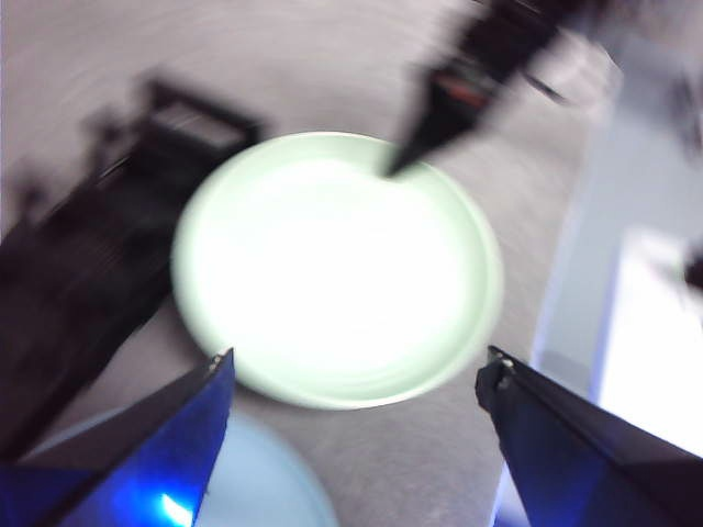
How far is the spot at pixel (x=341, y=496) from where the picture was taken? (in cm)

roughly 30.5 cm

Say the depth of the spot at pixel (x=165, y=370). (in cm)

roughly 34.0 cm

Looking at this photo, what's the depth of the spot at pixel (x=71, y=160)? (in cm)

roughly 45.1 cm

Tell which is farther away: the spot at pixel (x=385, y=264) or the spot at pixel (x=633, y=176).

the spot at pixel (x=633, y=176)

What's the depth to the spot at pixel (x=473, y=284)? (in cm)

roughly 38.4 cm

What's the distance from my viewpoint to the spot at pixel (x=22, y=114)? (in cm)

roughly 47.9 cm

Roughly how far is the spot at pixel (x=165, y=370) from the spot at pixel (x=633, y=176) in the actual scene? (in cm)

roughly 188.5 cm

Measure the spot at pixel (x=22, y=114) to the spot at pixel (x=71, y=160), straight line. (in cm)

roughly 8.6 cm

